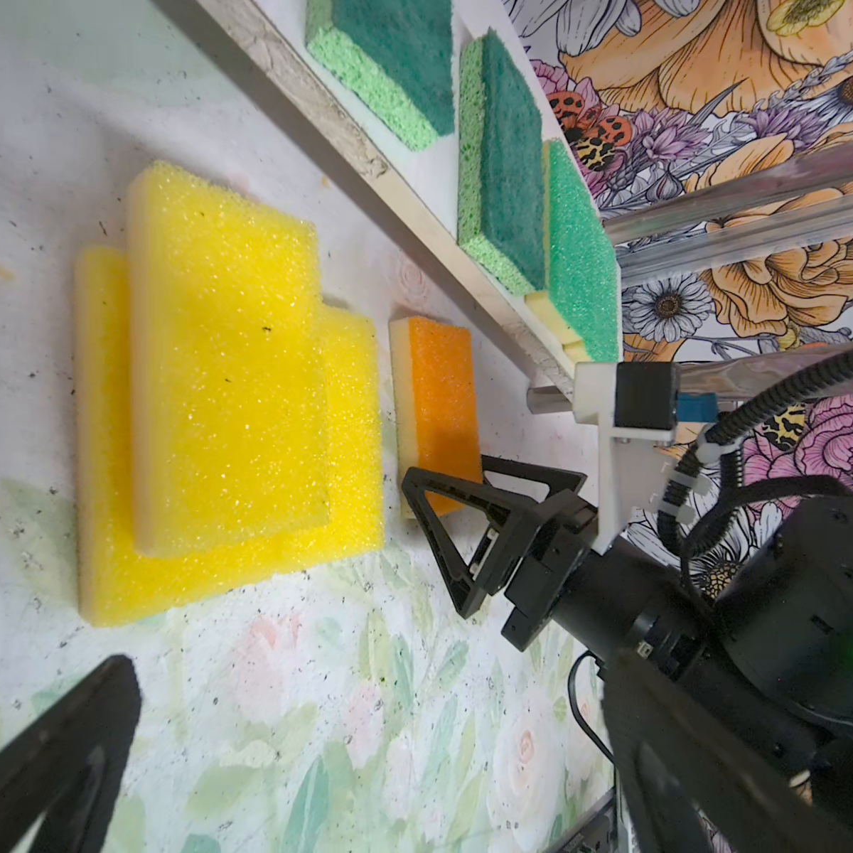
Q: Would carrying the orange foam sponge at column 431, row 347 to the yellow sponge at column 228, row 446 move it farther from the camera or closer to the camera?
1) closer
2) farther
A: 1
Q: To end up at the orange foam sponge at column 431, row 347, should the yellow sponge at column 228, row 446 be nudged left or right?
1) left
2) right
A: 2
